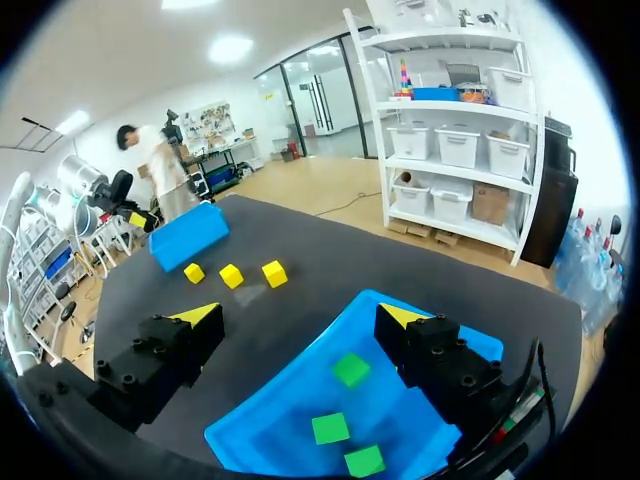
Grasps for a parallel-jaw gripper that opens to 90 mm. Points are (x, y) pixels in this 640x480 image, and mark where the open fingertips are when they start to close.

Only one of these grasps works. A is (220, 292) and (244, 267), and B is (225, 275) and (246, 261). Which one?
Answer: A

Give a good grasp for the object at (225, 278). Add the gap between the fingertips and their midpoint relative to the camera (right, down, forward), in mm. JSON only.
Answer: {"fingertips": [[222, 287], [243, 271]], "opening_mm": 54, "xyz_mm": [-142, 90, 386]}

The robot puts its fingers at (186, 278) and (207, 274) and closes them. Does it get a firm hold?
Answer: Yes

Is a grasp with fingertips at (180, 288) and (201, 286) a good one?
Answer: No

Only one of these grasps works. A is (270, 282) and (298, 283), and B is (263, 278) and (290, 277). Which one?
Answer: B

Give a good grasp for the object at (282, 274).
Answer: [[263, 284], [288, 270]]

